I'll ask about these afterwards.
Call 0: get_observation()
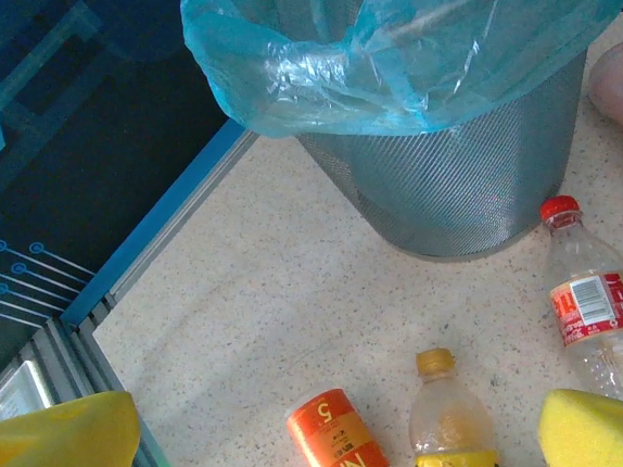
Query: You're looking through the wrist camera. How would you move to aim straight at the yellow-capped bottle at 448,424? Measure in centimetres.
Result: 8.6 centimetres to the right, 18.0 centimetres down
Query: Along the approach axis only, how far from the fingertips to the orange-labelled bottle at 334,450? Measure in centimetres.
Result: ~16.2 centimetres
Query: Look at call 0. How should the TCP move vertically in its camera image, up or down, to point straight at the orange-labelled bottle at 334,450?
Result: Down
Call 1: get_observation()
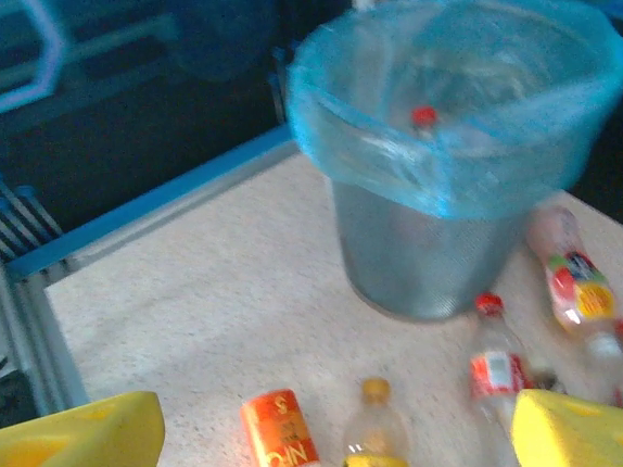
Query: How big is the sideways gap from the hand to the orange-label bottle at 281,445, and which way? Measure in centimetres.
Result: 4.9 centimetres to the left
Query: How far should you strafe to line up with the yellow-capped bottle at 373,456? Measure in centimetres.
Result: 3.7 centimetres to the right
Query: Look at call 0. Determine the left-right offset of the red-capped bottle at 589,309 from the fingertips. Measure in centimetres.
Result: 18.4 centimetres to the right
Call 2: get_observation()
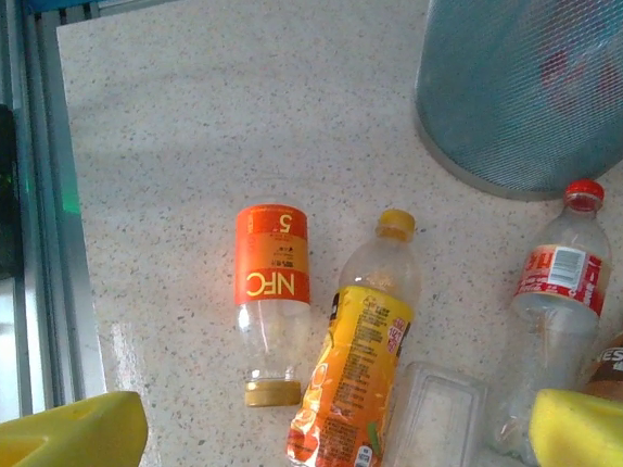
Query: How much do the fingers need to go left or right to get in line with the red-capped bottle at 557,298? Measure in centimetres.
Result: 16.1 centimetres to the right
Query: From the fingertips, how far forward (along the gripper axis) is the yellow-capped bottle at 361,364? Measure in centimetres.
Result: ~15.4 centimetres
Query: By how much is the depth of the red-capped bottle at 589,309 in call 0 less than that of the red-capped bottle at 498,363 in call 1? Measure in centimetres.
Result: 12.4 centimetres
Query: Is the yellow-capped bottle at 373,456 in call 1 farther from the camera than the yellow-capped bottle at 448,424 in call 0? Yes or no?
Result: Yes
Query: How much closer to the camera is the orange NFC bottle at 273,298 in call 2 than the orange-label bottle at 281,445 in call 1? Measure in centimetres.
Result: 9.0 centimetres
